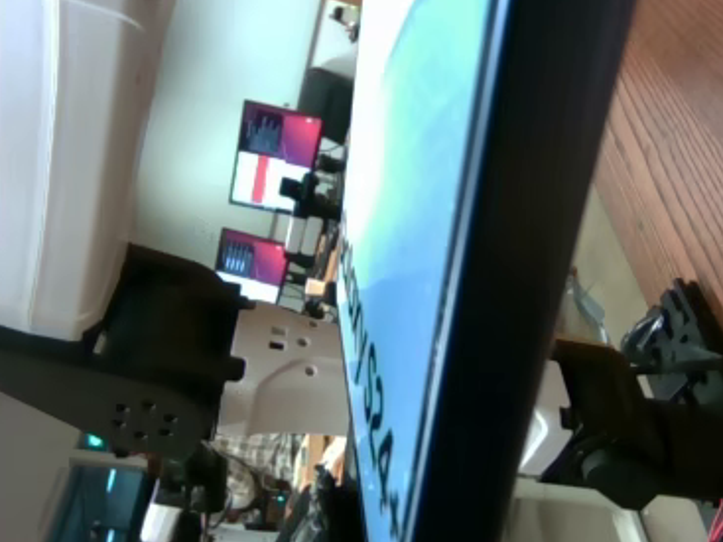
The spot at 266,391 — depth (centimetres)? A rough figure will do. That's 34 cm.
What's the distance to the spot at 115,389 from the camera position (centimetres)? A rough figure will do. Its depth is about 31 cm.
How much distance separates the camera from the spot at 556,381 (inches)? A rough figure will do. 15 in from the camera.
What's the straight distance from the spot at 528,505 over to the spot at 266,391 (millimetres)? 2510 mm
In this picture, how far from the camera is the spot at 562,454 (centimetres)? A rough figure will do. Maybe 37 cm.
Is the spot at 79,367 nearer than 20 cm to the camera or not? nope
